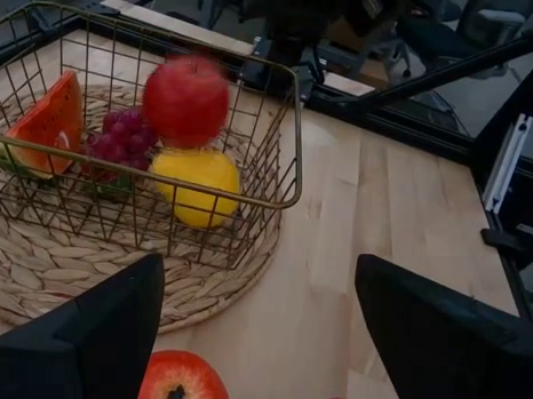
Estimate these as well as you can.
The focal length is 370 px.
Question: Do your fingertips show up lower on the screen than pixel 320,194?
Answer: Yes.

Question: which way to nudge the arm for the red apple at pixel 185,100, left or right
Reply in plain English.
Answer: Relative to the gripper, the red apple at pixel 185,100 is on the left.

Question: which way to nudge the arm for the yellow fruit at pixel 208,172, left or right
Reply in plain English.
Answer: Relative to the gripper, the yellow fruit at pixel 208,172 is on the left.

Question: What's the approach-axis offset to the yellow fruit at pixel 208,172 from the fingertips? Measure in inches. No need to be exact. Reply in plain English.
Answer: The forward distance from the fingertips along the tool axis to the yellow fruit at pixel 208,172 is 9 in.

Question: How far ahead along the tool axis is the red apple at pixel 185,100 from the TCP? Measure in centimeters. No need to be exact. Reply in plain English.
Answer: The remaining forward travel before the fingers are even with the red apple at pixel 185,100 is 22 cm.

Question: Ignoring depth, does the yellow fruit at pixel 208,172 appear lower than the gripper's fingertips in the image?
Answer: No.

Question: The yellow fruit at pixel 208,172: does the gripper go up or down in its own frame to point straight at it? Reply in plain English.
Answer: For pointing at the yellow fruit at pixel 208,172, the required vertical shift in the gripper frame is down.

